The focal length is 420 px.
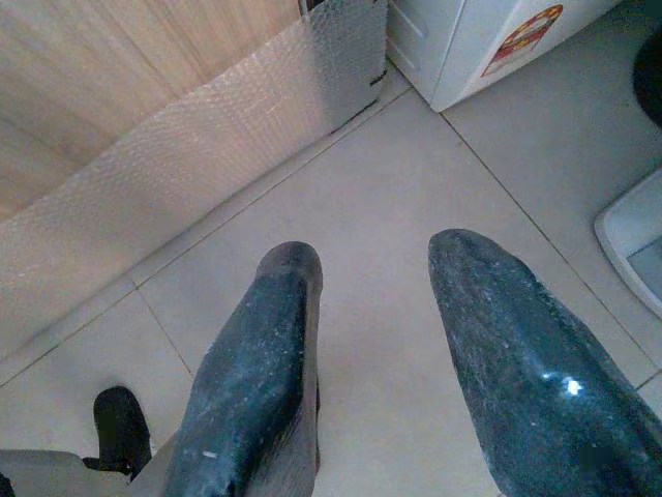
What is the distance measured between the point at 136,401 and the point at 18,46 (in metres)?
0.543

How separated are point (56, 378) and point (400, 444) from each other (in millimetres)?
549

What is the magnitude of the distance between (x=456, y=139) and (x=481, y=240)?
0.643m

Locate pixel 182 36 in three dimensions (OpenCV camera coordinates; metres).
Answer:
(-0.124, -0.179, 0.354)

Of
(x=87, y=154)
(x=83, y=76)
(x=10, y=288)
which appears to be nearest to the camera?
(x=83, y=76)

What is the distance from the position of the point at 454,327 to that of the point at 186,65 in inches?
15.20

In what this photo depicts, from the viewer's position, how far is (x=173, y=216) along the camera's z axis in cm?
61.5

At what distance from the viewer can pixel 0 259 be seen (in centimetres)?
46.6

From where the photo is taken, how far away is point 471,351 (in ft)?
0.245

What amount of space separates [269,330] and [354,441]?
624mm

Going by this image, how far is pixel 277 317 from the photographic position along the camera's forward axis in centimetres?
6.4

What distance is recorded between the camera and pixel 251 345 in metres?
0.061

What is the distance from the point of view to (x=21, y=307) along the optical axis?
595 millimetres

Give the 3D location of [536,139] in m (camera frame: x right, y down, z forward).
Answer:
(0.337, -0.169, 0.660)

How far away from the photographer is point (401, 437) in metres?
0.611

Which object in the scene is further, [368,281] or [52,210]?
[368,281]

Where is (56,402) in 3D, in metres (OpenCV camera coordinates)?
(-0.430, 0.251, 0.655)

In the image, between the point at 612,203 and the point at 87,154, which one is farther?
the point at 612,203

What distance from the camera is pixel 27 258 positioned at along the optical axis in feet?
1.611

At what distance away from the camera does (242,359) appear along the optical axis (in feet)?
0.197

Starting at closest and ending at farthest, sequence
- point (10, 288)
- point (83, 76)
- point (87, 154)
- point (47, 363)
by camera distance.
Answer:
point (83, 76) < point (87, 154) < point (10, 288) < point (47, 363)

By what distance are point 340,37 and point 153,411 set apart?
0.604 metres

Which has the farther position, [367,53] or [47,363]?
[47,363]
